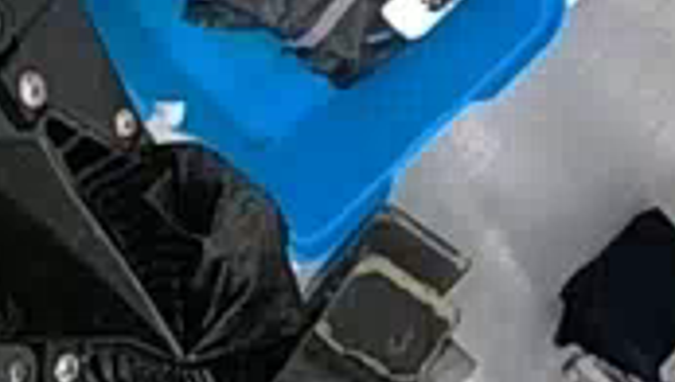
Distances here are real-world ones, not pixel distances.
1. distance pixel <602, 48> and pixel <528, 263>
1.48 meters
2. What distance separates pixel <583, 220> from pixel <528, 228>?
0.65 meters
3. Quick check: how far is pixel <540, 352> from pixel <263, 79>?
5.54 meters
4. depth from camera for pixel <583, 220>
4.38 meters
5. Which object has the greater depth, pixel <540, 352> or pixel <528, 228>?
Pixel <540, 352>
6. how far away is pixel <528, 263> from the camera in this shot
4.25 meters
